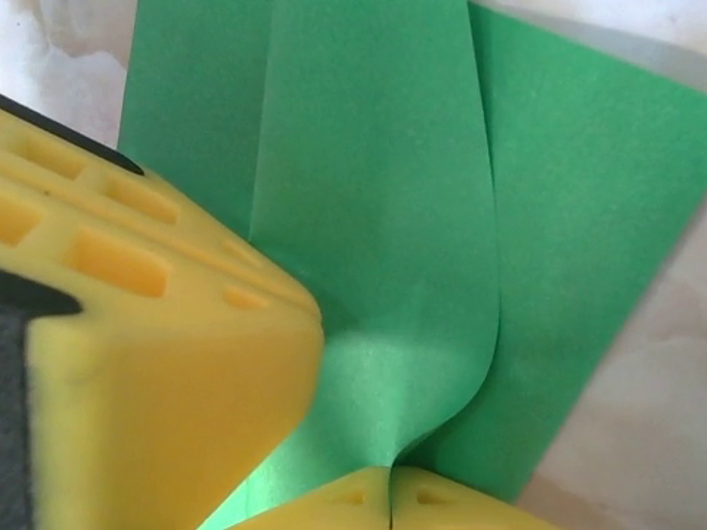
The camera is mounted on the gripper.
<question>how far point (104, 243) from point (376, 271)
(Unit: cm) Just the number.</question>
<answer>3.6</answer>
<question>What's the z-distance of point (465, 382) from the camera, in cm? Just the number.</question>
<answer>7.9</answer>
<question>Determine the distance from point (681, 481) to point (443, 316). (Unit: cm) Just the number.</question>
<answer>3.6</answer>
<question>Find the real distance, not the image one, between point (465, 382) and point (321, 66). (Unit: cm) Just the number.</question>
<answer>4.9</answer>
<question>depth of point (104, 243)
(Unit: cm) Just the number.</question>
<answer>6.5</answer>
